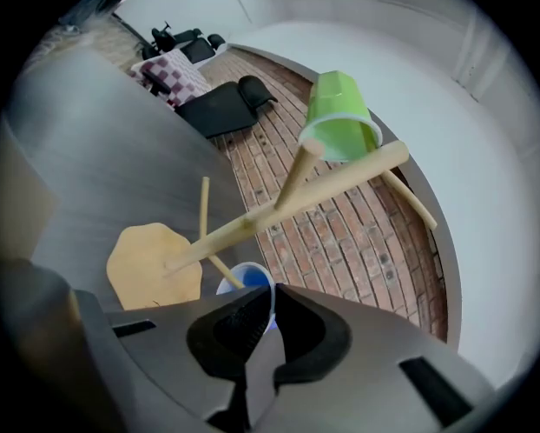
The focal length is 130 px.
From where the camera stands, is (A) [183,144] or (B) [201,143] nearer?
(A) [183,144]

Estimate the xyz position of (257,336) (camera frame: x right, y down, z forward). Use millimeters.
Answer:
(-10, 93, 81)

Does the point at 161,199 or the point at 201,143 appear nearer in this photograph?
the point at 161,199

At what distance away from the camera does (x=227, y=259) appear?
340 mm

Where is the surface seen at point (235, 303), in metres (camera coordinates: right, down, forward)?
(-0.022, 0.055, 0.072)

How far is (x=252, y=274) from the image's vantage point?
0.131 metres

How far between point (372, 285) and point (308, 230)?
1.115 ft

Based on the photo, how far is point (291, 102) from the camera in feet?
2.219

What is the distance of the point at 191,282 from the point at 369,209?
60.8 cm

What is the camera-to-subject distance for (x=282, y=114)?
2.215 feet

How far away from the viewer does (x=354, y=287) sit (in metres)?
0.413

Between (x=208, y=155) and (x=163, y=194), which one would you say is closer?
(x=163, y=194)

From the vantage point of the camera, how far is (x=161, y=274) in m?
0.160

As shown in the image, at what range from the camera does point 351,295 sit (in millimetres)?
411

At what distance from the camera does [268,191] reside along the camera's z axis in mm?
602

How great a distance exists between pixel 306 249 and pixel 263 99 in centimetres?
79.5

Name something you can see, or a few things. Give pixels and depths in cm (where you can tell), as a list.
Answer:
- blue cup (252, 280): 13.3 cm
- green cup (339, 118)

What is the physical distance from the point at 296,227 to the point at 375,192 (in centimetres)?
36.3
